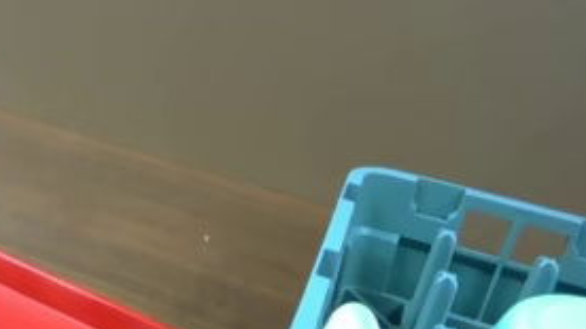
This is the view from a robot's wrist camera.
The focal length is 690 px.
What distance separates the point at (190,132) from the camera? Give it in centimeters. around 66 cm
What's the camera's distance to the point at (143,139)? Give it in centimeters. around 67 cm
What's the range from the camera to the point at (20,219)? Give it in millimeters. around 501 mm
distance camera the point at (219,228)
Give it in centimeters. around 56 cm
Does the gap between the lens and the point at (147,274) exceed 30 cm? yes
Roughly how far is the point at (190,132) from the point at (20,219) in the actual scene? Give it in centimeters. around 21 cm
